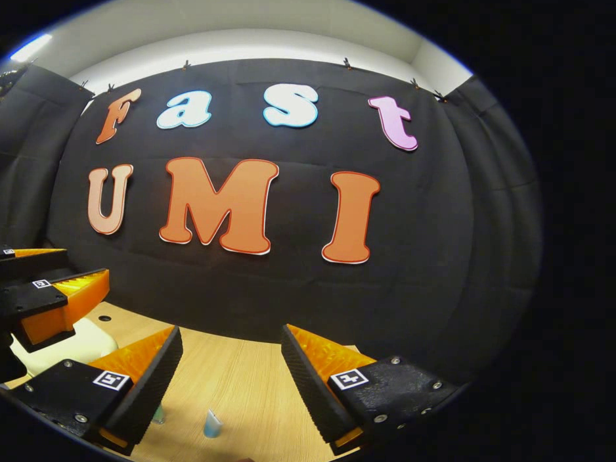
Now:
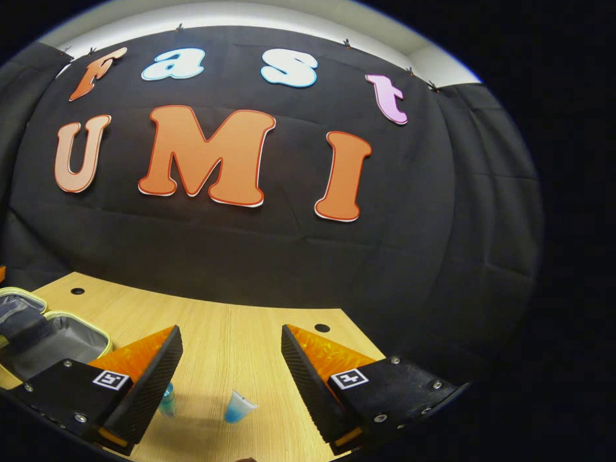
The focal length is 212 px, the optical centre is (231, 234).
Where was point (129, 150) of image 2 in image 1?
[150, 200]
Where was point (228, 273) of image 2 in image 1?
[241, 312]
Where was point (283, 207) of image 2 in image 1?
[290, 252]
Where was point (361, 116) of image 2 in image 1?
[367, 148]
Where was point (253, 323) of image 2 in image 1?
[263, 357]
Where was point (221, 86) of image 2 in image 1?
[228, 133]
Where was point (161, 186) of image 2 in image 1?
[178, 235]
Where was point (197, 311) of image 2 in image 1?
[211, 343]
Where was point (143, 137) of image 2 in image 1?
[161, 187]
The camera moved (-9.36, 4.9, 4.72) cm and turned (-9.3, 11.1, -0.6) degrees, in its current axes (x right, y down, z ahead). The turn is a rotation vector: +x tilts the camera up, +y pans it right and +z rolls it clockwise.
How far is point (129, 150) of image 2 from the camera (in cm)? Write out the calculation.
Match in image 1: (150, 200)
Lens distortion: too large to triangulate
Depth by eye ≈ 55.8 cm
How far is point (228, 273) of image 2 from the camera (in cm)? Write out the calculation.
Match in image 1: (241, 312)
Lens distortion: too large to triangulate
Depth by eye ≈ 66.2 cm
